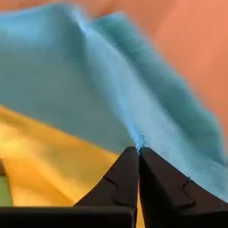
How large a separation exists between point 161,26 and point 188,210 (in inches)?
7.84

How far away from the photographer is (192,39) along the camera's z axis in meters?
0.234

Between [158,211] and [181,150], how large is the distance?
0.195 meters

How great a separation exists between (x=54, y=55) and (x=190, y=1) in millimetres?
130

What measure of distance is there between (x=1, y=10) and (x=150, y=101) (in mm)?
150

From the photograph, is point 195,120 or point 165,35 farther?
point 195,120

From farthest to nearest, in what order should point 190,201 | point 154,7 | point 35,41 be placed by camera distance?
point 154,7 > point 35,41 > point 190,201

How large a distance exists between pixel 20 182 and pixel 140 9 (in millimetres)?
201

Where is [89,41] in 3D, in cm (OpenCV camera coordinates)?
(-2.0, -5.8, 19.7)

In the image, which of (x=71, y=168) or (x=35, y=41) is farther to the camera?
(x=71, y=168)

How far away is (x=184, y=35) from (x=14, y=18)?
0.490 feet

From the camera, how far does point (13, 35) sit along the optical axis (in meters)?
0.188

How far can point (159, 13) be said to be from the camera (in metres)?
0.219

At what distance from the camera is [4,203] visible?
24.6cm

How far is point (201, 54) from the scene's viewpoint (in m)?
0.242

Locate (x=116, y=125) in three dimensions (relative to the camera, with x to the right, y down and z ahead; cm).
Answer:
(0.2, 1.1, 22.8)

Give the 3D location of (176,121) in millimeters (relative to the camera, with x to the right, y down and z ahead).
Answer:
(66, 8, 257)

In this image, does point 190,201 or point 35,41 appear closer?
point 190,201

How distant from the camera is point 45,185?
24.4 cm

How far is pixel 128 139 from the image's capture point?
0.756ft

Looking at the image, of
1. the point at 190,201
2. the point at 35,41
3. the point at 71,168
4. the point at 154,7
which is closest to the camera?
the point at 190,201

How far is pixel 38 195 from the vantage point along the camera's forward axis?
0.808 ft

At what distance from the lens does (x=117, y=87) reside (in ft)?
0.697
